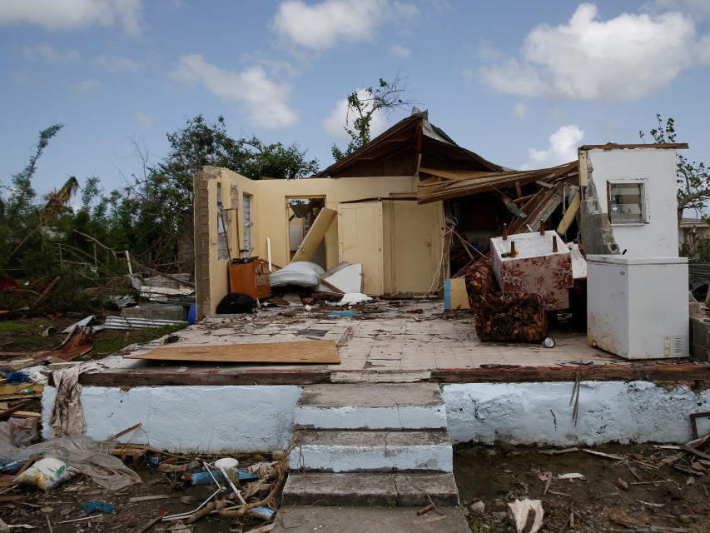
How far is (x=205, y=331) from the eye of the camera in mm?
6734

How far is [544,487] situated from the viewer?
340 centimetres

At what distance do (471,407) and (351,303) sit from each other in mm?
5634

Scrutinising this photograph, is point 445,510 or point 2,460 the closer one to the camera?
point 445,510

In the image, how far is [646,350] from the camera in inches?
166

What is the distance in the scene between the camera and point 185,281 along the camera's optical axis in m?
12.3

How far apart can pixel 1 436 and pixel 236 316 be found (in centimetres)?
397

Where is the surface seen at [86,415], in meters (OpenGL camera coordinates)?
(-2.36, -1.31, -4.29)

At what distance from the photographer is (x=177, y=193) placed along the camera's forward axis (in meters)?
16.4

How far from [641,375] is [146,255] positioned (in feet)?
47.2

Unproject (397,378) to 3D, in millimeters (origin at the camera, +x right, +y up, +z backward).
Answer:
(357, -938, -4076)

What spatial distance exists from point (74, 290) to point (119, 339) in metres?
3.58

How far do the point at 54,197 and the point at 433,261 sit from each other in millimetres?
15928

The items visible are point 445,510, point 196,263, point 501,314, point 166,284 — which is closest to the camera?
point 445,510

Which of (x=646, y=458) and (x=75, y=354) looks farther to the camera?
(x=75, y=354)

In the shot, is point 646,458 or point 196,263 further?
point 196,263

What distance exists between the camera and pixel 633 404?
13.0 ft

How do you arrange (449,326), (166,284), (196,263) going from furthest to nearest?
(166,284), (196,263), (449,326)

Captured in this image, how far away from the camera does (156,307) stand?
10.1 m

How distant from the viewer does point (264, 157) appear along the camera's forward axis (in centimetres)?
1737

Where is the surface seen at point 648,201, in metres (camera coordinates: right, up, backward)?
(5.74, 1.26, -9.46)

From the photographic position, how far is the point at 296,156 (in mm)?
17718

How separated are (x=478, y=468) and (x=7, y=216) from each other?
1791cm
